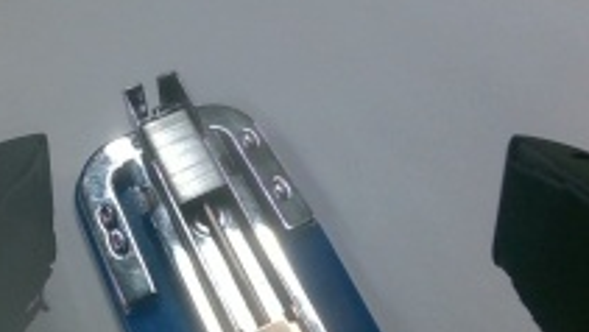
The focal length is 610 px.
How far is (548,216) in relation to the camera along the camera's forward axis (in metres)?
0.090

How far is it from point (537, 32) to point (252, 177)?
12.1 cm

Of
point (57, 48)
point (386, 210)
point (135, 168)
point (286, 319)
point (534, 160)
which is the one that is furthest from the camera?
point (57, 48)

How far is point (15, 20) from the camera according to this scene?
0.206m

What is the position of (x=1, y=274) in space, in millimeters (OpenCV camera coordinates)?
(-36, 14, 72)

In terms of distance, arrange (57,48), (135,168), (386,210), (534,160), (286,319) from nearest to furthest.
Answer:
(534,160), (286,319), (135,168), (386,210), (57,48)

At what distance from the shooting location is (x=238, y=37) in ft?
0.683

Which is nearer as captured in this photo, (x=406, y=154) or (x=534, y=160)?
(x=534, y=160)

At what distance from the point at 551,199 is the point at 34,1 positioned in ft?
0.625

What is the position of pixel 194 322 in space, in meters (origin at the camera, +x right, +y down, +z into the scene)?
(-0.023, 0.036, 0.139)

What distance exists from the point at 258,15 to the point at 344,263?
0.314 feet

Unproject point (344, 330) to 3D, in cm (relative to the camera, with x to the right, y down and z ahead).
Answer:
(1.1, 3.8, 14.5)

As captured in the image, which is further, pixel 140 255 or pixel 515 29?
pixel 515 29

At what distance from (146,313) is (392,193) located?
0.078 m

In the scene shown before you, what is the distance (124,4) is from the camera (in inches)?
8.38

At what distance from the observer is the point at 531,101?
202 mm

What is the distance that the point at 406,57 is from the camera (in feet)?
0.683

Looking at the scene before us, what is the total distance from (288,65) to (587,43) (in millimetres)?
102

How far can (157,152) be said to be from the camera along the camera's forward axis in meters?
0.142

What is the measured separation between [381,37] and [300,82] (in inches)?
1.37

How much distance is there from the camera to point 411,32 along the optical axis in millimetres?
214

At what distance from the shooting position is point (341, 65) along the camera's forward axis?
205 millimetres

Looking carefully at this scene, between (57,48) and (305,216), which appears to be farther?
(57,48)
